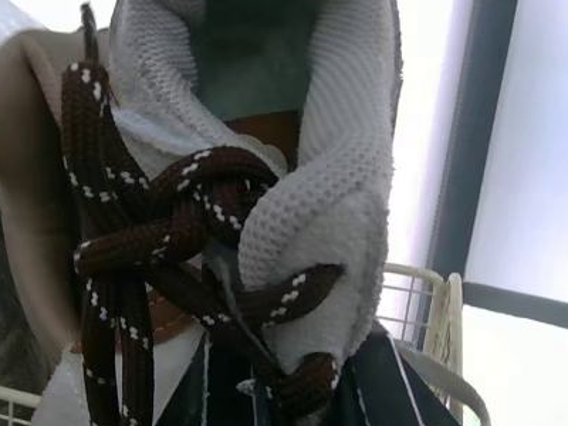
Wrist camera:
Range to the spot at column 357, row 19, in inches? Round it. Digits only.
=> 3
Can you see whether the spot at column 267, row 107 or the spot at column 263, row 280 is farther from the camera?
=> spot at column 267, row 107
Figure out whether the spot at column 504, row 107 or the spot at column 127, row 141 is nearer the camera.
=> spot at column 127, row 141
